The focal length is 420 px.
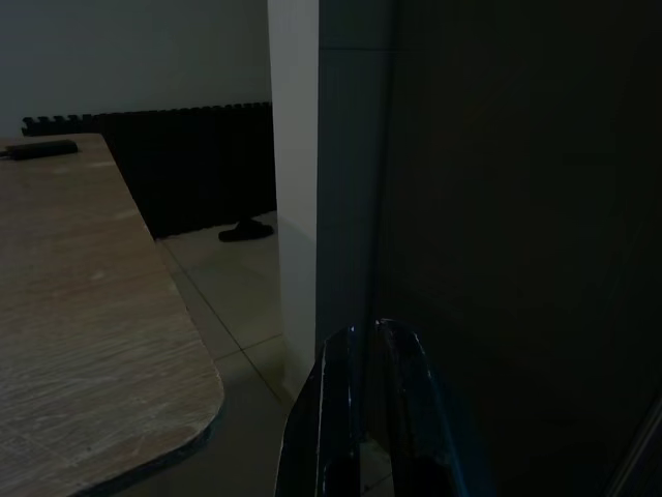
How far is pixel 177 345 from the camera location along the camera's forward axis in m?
0.235

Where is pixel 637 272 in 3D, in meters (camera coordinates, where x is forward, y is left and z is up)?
(0.371, -0.279, -0.025)

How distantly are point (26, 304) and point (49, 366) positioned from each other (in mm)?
75

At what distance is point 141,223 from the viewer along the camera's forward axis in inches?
15.47

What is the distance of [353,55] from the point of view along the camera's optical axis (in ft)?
1.822

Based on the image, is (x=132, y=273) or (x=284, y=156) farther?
(x=284, y=156)

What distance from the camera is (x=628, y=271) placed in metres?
0.378

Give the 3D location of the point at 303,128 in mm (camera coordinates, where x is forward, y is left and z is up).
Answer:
(613, 37, 172)

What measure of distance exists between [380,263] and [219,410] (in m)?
0.577

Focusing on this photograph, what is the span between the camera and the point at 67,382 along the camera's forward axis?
0.677 ft

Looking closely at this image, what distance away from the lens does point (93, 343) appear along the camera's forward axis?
0.236 meters

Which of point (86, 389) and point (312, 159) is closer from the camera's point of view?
point (86, 389)

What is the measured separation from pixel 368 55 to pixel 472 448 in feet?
1.901

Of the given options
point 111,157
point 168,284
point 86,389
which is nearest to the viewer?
point 86,389

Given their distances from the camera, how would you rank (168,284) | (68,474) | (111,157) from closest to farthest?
(68,474) → (168,284) → (111,157)

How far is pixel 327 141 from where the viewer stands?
59.7 centimetres

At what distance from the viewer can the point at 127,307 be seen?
271mm

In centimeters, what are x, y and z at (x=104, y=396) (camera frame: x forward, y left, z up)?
(19.9, 10.8, -7.3)

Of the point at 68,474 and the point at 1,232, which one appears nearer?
the point at 68,474

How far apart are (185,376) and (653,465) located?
42.0 centimetres

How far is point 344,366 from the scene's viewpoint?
86 millimetres

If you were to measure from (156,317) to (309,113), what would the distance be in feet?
1.340

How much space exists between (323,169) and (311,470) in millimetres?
572
